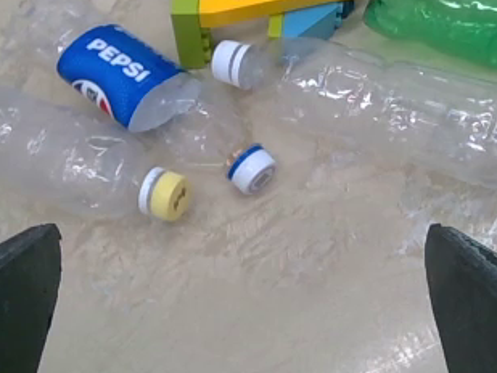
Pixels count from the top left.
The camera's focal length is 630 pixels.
Operator: If the photo were rotated a quarter turn clockwise, would the yellow cap seen at (164, 193) end up nearer the bottom or top?
Robot: top
Operator: Placing cropped thumbnails of the green bottle seen at (468, 8) and the blue-and-white cap seen at (250, 168) side by side in their original left-to-right order, which would be at the right end, the blue-and-white cap seen at (250, 168) or the green bottle seen at (468, 8)?
Robot: the green bottle
Operator: If the arm on the image's right takes whichever of the two is further right, which does it take, the blue-and-white cap seen at (250, 168) or the green bottle seen at (468, 8)?
Robot: the green bottle
